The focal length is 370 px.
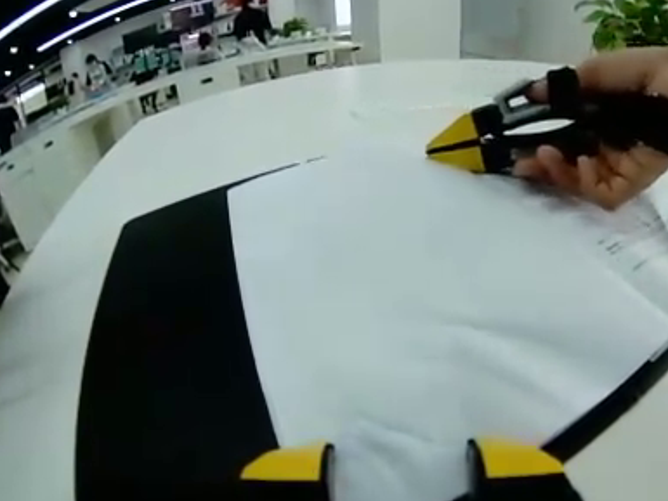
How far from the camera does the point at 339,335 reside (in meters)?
0.165

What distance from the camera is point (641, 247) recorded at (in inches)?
6.63

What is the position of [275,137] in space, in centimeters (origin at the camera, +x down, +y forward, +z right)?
(-14.1, 44.2, -7.7)

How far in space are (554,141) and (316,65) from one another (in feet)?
15.837

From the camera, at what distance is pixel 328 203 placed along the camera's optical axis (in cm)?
26.9

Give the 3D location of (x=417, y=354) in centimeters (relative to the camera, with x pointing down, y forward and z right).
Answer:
(4.4, 14.8, 3.5)

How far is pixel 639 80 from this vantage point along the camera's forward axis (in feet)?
0.500

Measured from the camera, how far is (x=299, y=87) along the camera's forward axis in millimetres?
756

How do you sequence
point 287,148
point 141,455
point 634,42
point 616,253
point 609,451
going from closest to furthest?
point 609,451
point 141,455
point 616,253
point 287,148
point 634,42

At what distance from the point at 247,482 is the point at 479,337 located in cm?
11.4

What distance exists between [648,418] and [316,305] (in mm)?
167

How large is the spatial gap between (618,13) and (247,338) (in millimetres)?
1012

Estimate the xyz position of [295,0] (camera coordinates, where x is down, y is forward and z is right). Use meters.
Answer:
(-4.471, 5.451, -0.899)

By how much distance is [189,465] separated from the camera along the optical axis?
0.402ft

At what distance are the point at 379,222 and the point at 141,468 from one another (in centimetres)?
19.6

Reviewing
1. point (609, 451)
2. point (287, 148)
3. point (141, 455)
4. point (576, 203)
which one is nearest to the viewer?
point (609, 451)

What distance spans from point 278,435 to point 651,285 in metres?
0.203

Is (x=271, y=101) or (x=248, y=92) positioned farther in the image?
(x=248, y=92)

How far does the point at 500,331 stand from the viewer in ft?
0.482

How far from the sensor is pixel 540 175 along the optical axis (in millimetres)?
226

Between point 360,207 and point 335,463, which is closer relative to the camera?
point 335,463

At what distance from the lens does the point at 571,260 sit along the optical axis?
17.1cm

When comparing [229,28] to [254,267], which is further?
[229,28]
